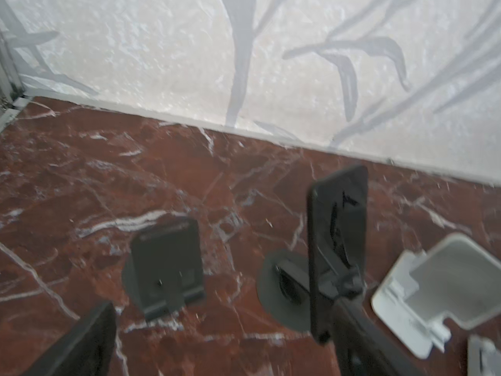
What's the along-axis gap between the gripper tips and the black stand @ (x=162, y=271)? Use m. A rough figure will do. 0.10 metres.
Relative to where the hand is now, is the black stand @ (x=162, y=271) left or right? left
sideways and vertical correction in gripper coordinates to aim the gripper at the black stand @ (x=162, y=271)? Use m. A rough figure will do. Left by 0.05 metres and down by 0.09 metres.
